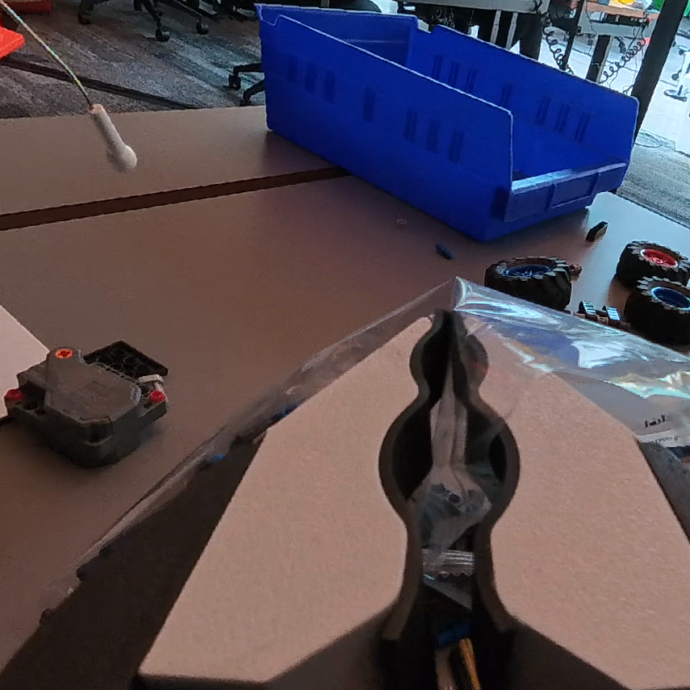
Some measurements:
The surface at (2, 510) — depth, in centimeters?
25.5 cm

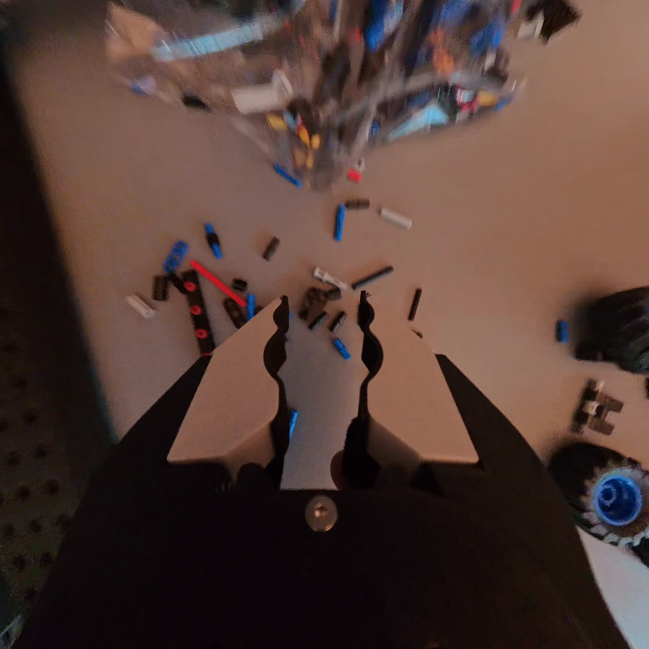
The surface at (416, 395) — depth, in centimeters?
7.8 cm

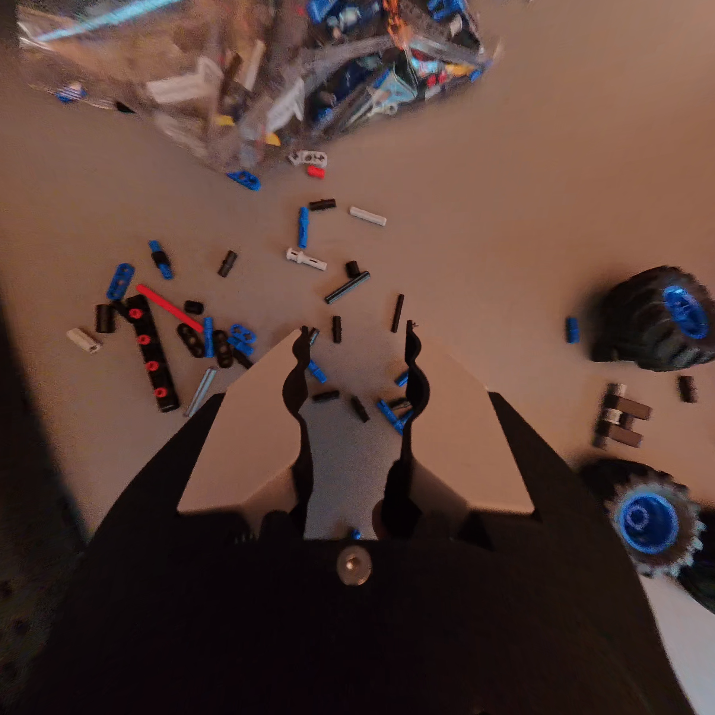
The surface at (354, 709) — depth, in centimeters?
3.6 cm

